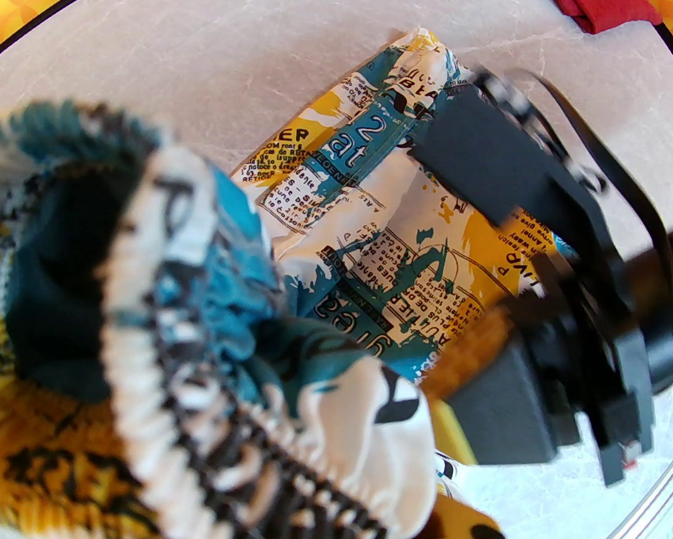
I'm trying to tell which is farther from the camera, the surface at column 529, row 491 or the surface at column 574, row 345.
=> The surface at column 529, row 491
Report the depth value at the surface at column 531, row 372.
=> 5.1 inches
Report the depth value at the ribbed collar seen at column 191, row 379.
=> 1.7 inches
